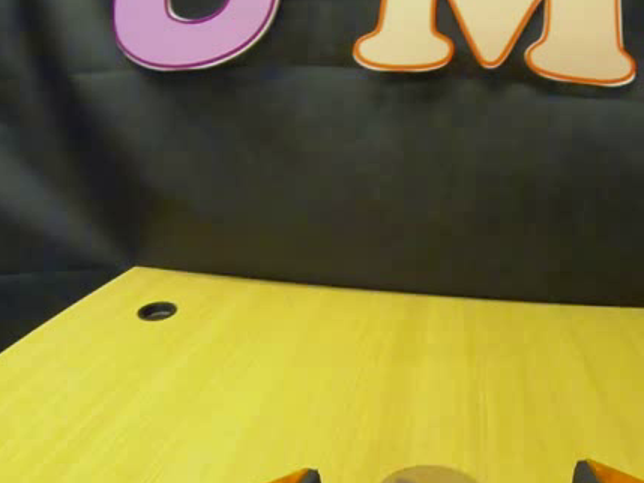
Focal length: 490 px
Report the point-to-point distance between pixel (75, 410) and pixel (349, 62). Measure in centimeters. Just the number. 51.9
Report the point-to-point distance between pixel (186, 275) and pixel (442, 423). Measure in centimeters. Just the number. 47.2
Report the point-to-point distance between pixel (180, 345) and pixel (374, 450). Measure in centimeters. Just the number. 26.9
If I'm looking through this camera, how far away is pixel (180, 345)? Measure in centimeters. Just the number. 52.5
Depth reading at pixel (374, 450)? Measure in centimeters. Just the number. 35.7
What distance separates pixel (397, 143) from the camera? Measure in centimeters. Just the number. 57.1
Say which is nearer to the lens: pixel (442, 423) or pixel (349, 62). pixel (442, 423)
